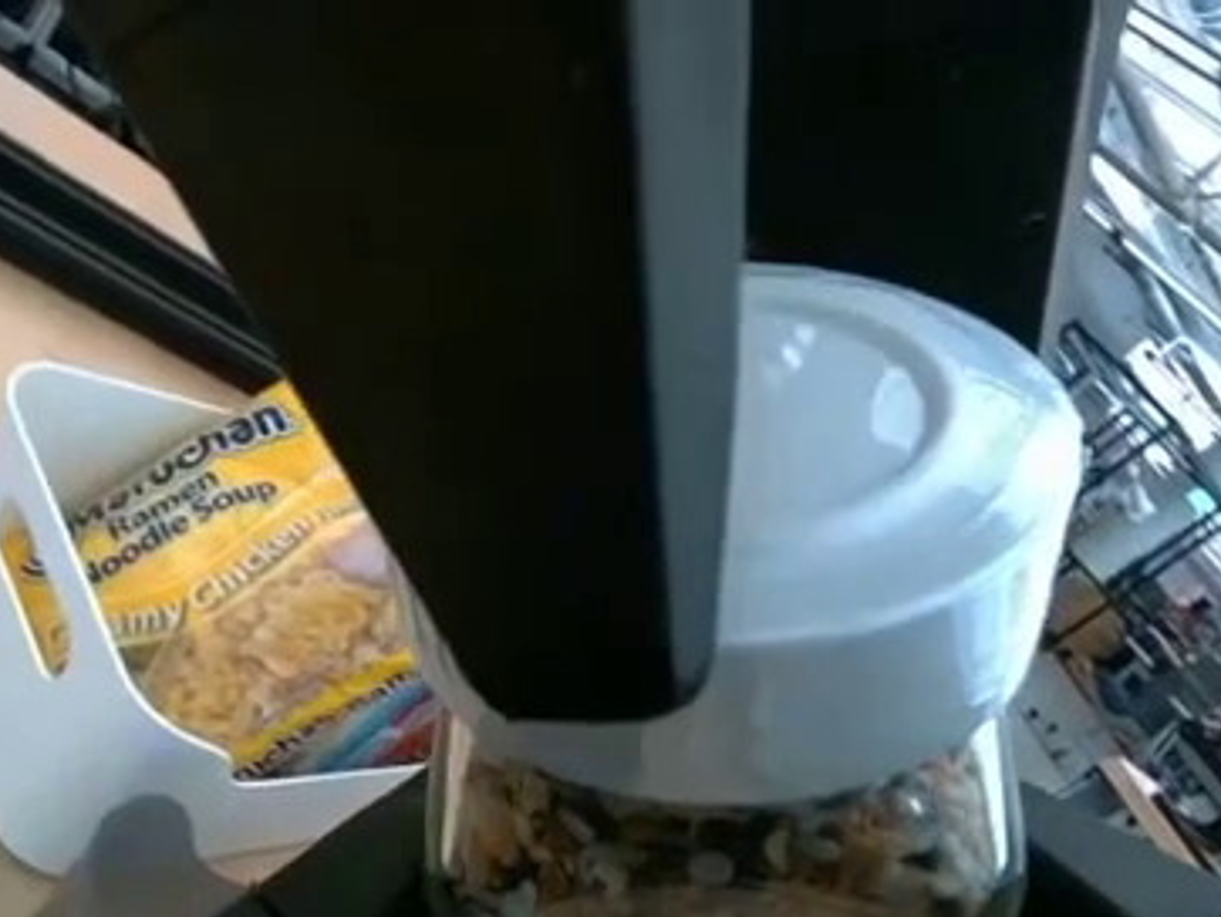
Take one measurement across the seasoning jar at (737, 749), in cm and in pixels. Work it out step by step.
True size ~ 4.0 cm
Opposite edges: (449, 710), (1014, 788)
Size in the image = sqrt((1014 - 449)**2 + (788 - 710)**2) = 570 px
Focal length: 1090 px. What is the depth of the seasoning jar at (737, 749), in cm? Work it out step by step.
Depth = focal length * true size / size in the image = 1090 * 4.0 / 570 = 7.6 cm
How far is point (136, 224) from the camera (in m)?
0.569
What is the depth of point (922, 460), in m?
0.067
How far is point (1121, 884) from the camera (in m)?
0.075
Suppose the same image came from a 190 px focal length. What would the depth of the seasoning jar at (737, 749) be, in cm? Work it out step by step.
Depth = focal length * true size / size in the image = 190 * 4.0 / 570 = 1.3 cm
